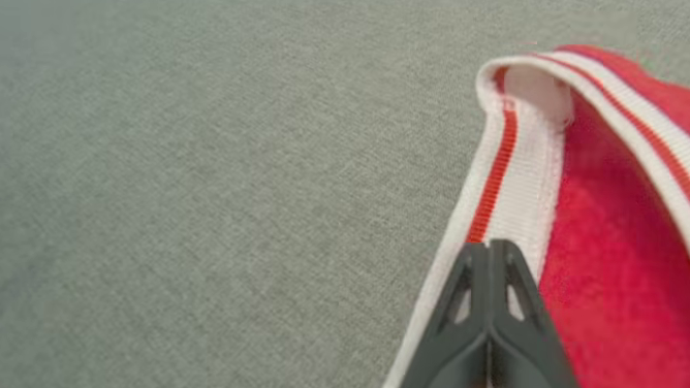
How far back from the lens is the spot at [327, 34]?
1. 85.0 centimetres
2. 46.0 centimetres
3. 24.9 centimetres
3. 24.9 centimetres
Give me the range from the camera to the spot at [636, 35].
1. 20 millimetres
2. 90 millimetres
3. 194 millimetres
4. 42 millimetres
3. 194 millimetres
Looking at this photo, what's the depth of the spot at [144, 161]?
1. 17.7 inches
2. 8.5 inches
2. 8.5 inches
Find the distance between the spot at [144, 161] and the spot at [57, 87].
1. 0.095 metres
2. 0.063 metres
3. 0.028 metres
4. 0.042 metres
1. 0.095 metres
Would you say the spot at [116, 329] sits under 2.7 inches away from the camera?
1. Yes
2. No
2. No
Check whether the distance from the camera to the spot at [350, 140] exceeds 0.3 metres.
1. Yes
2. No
2. No
